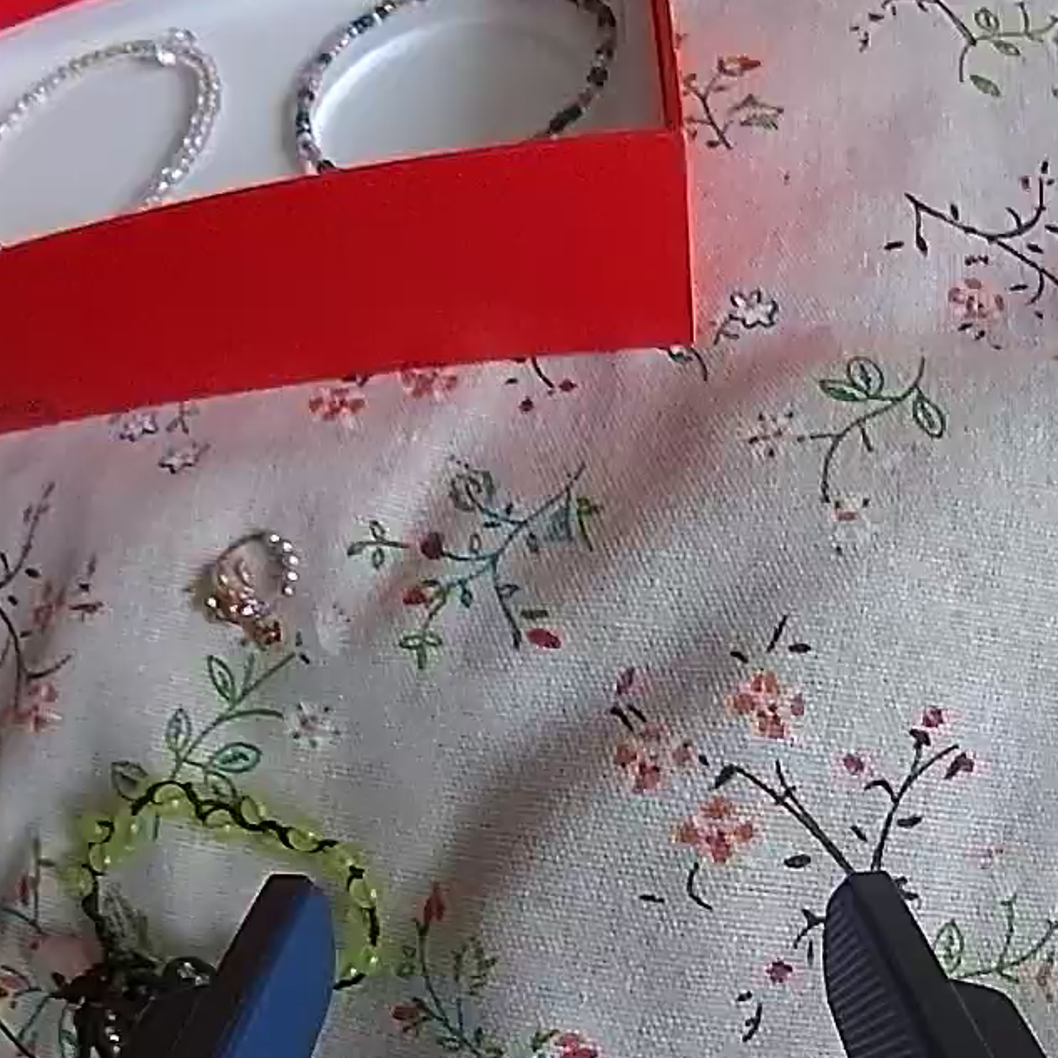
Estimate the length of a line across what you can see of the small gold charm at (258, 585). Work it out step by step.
Actual span ≈ 1.9 cm
Edges: (224, 624), (292, 548)
Span in pixels = √((292 - 224)² + (624 - 548)²) = 102 px
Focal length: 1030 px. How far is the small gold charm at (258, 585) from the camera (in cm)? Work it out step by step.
Distance from the camera = focal length · actual span / span in pixels = 1030 · 1.9 / 102 = 19.2 cm
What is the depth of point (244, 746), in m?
0.172
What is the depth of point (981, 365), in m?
0.169
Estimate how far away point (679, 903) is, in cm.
15.3
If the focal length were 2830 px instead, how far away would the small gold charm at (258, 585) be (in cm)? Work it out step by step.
Distance from the camera = focal length · actual span / span in pixels = 2830 · 1.9 / 102 = 52.7 cm
